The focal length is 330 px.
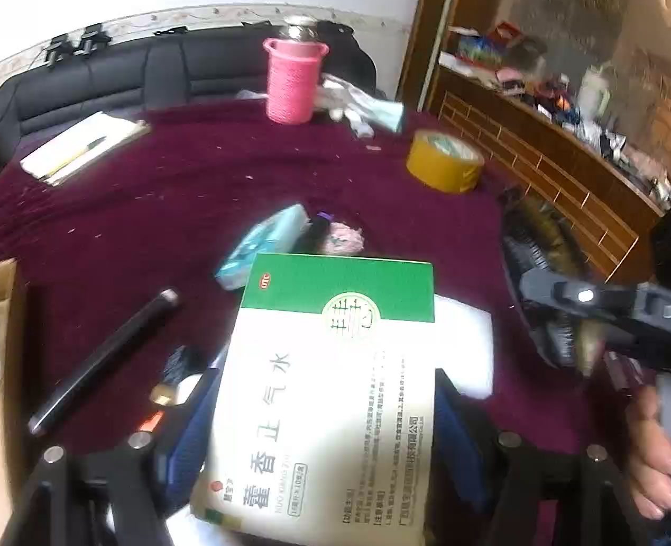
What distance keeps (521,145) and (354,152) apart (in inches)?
31.81

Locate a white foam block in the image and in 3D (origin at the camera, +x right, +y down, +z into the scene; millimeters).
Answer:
(469, 348), at (101, 55, 225)

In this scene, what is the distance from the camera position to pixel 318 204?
349 mm

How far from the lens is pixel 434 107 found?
1321 mm

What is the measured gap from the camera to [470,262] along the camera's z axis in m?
0.32

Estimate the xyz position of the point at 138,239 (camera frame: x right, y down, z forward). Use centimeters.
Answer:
(-18.7, -3.4, 26.8)

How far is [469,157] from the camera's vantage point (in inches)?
16.63

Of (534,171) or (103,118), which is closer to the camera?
(103,118)

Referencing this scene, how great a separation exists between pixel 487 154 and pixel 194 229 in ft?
3.70

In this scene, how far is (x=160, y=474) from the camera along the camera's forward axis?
61mm

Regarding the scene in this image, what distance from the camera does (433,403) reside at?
3.61 inches

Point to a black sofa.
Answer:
(115,83)

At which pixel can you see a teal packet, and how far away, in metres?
(263,242), 0.231 metres

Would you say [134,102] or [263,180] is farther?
[134,102]

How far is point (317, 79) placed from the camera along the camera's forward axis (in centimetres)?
46.5

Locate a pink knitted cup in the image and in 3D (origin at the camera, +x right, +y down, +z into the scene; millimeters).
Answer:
(292,83), at (-66, -299, 448)

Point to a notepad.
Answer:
[83, 146]

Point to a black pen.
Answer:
(104,358)

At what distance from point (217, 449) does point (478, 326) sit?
21.9 centimetres

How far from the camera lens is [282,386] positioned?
0.10 m

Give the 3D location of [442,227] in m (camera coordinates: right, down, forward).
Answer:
(0.124, -0.053, 0.361)

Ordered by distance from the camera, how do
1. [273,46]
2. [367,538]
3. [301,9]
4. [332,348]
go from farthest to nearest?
[301,9], [273,46], [332,348], [367,538]

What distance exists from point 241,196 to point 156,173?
0.425ft
